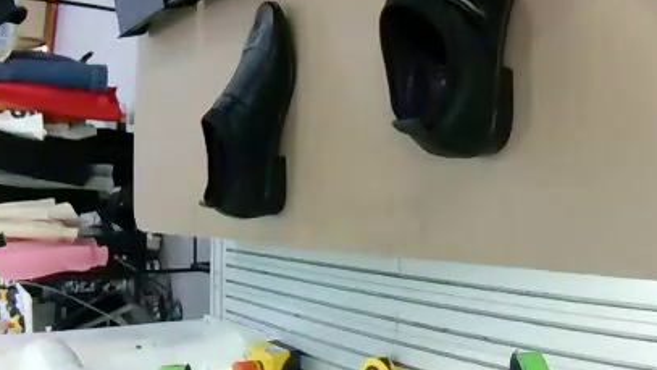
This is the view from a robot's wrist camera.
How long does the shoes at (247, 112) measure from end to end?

0.261 m

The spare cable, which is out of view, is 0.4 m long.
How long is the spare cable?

The spare cable is 0.4 m long.

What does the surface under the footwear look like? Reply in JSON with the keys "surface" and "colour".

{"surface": "flat tabletop", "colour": "beige"}

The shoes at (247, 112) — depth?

0.677 m

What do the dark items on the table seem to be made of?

Leather or something like it

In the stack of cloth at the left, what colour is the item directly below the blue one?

Red

